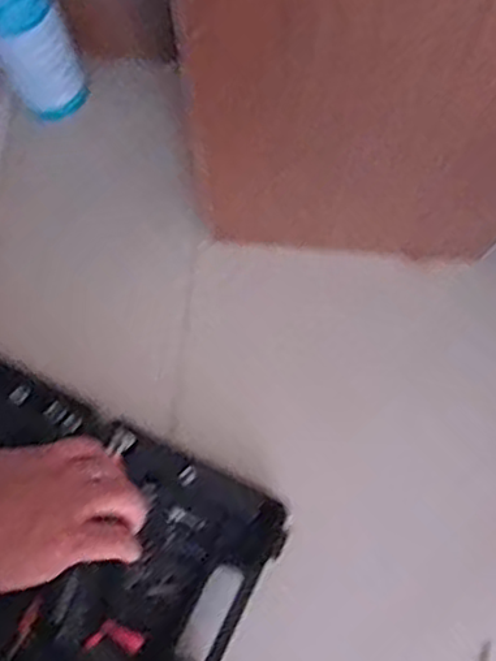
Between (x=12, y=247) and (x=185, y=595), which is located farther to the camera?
(x=12, y=247)

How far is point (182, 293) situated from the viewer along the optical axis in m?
0.736

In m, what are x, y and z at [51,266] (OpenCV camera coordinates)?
(-0.177, -0.058, 0.733)

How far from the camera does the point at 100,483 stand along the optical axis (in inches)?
21.71

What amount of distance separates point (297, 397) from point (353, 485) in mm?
96

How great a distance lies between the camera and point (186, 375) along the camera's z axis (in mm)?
740

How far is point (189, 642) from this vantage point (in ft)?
2.108

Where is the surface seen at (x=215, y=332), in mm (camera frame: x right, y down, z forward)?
(-30, 2, 733)

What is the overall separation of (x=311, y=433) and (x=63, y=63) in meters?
0.396

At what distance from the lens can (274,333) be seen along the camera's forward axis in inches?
29.10

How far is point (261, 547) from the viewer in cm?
65.8

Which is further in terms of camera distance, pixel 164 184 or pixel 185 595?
pixel 164 184

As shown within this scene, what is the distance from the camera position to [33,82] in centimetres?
68.3

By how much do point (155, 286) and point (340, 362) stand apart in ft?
0.595

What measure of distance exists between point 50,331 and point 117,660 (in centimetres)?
28.2

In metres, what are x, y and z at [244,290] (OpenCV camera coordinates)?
(-0.004, -0.035, 0.727)

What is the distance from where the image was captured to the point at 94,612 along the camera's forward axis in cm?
64.7

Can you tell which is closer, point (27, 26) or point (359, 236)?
point (27, 26)

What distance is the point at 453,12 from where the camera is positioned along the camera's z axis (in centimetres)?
38.0

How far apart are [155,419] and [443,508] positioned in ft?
0.884

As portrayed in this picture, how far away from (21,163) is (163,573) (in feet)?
1.243
